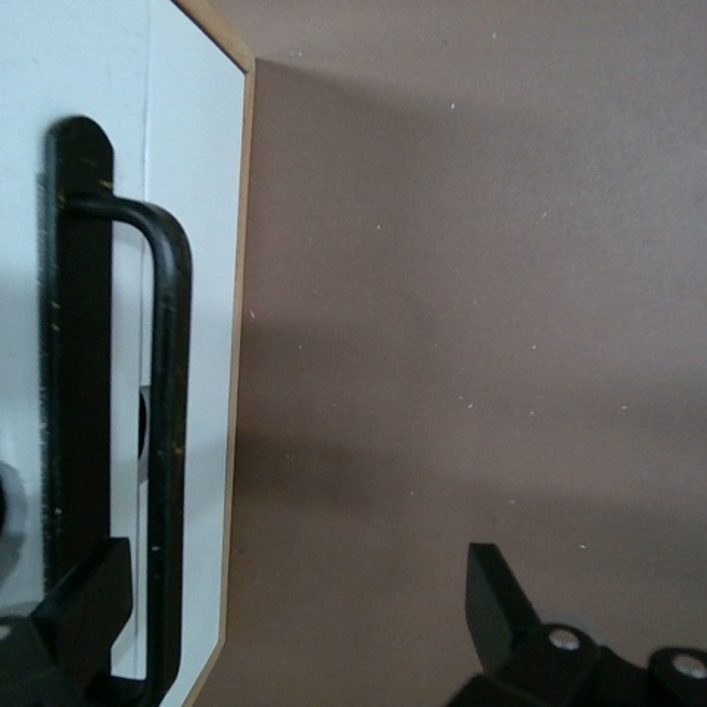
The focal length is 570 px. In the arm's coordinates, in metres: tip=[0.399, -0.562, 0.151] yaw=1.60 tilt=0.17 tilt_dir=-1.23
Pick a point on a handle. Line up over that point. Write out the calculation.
Handle: pixel (87, 206)
Going straight down, the gripper lands at: (365, 428)
Error right in the image ≈ -0.061 m
Error up in the image ≈ 0.107 m
Image right, in the arm's axes = (cos(yaw), sin(yaw)) = (cos(1.60), sin(1.60)) = (-0.029, 1.000)
Image up, in the arm's axes = (-sin(yaw), cos(yaw)) = (-1.000, -0.029)
Move = error right × image right + error up × image up = -0.061 × (-0.029, 1.000) + 0.107 × (-1.000, -0.029) = (-0.105, -0.064) m
Goal = tip + move = (0.399, -0.562) + (-0.105, -0.064) = (0.294, -0.626) m
Distance to move = √((-0.105)² + (-0.064)²) = 0.123 m
Lined up before the move (within 0.02 m)? 0.123 ≥ 0.02, so no
